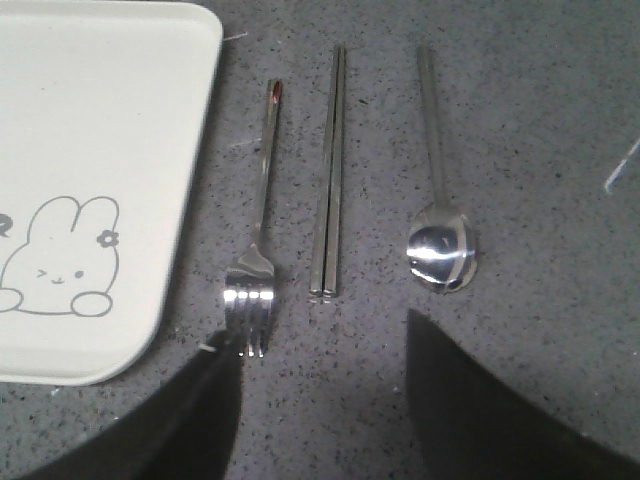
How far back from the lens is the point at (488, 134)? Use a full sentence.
Measured from the camera, the point at (488, 134) is 303 mm away.

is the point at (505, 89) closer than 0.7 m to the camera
Yes.

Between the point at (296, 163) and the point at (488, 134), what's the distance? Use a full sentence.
Measured point to point, the point at (296, 163) and the point at (488, 134) are 119 mm apart.

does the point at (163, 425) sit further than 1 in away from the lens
Yes.

